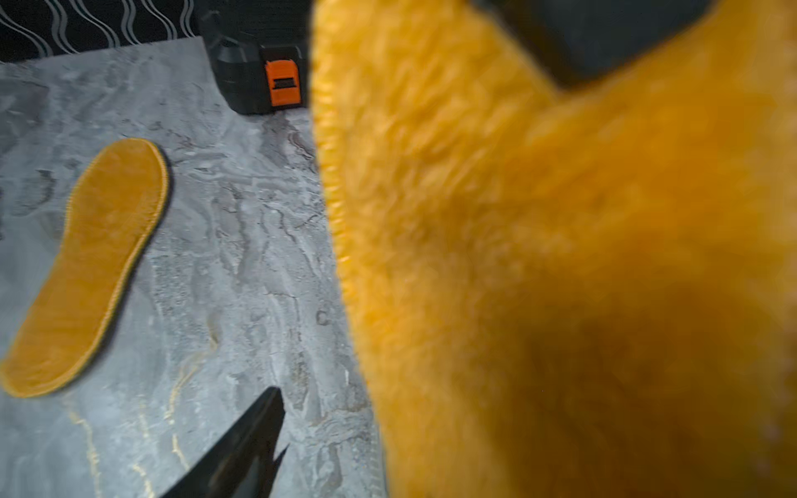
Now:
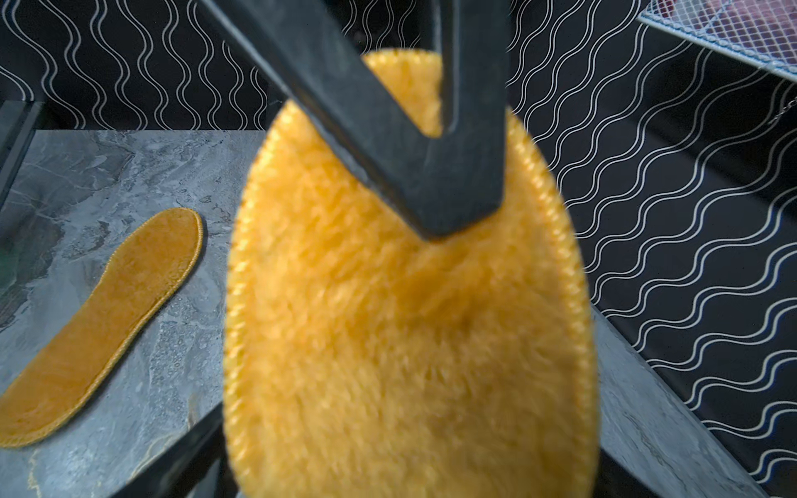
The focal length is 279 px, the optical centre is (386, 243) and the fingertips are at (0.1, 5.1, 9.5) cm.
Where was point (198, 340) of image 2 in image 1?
[197, 267]
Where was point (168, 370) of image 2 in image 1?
[176, 300]
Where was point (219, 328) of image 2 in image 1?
[216, 253]
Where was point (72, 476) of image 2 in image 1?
[114, 406]
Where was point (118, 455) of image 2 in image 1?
[153, 379]
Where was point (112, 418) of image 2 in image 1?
[133, 352]
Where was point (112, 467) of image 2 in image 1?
[151, 390]
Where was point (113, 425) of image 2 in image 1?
[137, 358]
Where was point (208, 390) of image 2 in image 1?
[223, 309]
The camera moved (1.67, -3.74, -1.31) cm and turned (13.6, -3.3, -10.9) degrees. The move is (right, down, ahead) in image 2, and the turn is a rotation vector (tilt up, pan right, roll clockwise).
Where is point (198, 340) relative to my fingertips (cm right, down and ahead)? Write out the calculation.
In image 1: (197, 267)
Lens distortion: small, but non-square pixels can throw off triangulation
Depth ≈ 26.9 cm
Right of the camera ≈ -18.1 cm
Down from the camera ≈ 8.7 cm
From the fingertips = (right, down, depth) - fingertips = (-18.1, 8.7, 26.9) - (0.1, 5.1, 9.5) = (-18.2, 3.6, 17.4) cm
Would closing now pinch that exact spot? no
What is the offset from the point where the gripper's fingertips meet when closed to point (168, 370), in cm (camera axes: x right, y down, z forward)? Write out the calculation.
In image 1: (176, 300)
Lens distortion: small, but non-square pixels can throw off triangulation
Depth ≈ 24.7 cm
Right of the camera ≈ -19.3 cm
Down from the camera ≈ 10.5 cm
From the fingertips = (right, down, depth) - fingertips = (-19.3, 10.5, 24.7) - (0.1, 5.1, 9.5) = (-19.4, 5.4, 15.2) cm
Would closing now pinch that exact spot? no
